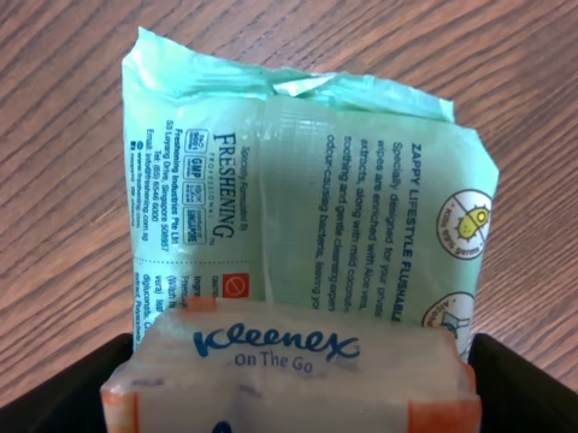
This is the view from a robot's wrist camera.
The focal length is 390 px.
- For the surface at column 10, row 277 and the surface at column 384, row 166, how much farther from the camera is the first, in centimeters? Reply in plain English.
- 11.8 cm.
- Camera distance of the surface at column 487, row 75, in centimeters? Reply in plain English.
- About 17.5 cm from the camera.
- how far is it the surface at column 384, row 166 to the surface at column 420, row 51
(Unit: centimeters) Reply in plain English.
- approx 13.2 cm
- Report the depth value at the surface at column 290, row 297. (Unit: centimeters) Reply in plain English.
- I'd say 7.3 cm.
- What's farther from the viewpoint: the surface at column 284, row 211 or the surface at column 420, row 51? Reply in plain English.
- The surface at column 420, row 51, by depth.
